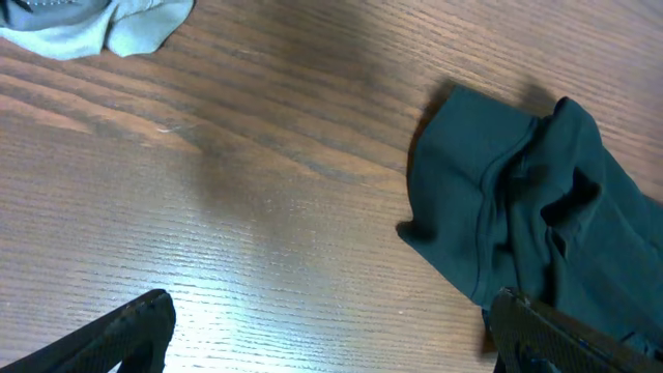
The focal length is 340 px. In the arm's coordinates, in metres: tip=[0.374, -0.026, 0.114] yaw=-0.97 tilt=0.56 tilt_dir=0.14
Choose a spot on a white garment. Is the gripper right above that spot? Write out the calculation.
White garment: at (135, 24)
Spot straight below the gripper: (279, 245)
Gap right in the picture ≈ -0.084 m
Gap up in the picture ≈ 0.127 m
Picture right, in the arm's axes = (cos(yaw), sin(yaw)) = (cos(-0.97), sin(-0.97)) = (0.565, -0.825)
Picture up, in the arm's axes = (-sin(yaw), cos(yaw)) = (0.825, 0.565)
Move = gap right * picture right + gap up * picture up = -0.084 * (0.565, -0.825) + 0.127 * (0.825, 0.565) = (0.057, 0.141) m
Goal = tip + move = (0.374, -0.026) + (0.057, 0.141) = (0.431, 0.115) m
Length of the move = sqrt(0.057^2 + 0.141^2) = 0.152 m
Lined up (within 0.02 m)? 0.152 >= 0.02, so no
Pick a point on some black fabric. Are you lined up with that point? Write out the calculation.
Black fabric: at (537, 222)
Spot straight below the gripper: (279, 245)
Gap right in the picture ≈ 0.179 m
Gap up in the picture ≈ 0.015 m
Picture right, in the arm's axes = (cos(yaw), sin(yaw)) = (cos(-0.97), sin(-0.97)) = (0.565, -0.825)
Picture up, in the arm's axes = (-sin(yaw), cos(yaw)) = (0.825, 0.565)
Move = gap right * picture right + gap up * picture up = 0.179 * (0.565, -0.825) + 0.015 * (0.825, 0.565) = (0.114, -0.139) m
Goal = tip + move = (0.374, -0.026) + (0.114, -0.139) = (0.488, -0.165) m
Length of the move = sqrt(0.114^2 + (-0.139)^2) = 0.180 m
Lined up (within 0.02 m)? 0.180 >= 0.02, so no
